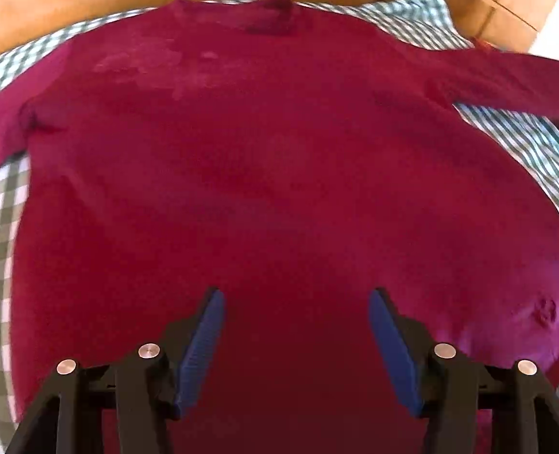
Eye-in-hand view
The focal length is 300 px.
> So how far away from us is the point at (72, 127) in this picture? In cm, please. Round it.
about 17 cm
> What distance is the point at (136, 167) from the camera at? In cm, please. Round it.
about 16 cm
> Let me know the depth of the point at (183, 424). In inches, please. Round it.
about 4 in
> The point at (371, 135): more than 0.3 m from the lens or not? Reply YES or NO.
NO
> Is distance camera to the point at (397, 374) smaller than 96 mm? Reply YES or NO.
YES
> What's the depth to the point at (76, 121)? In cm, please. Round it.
about 17 cm
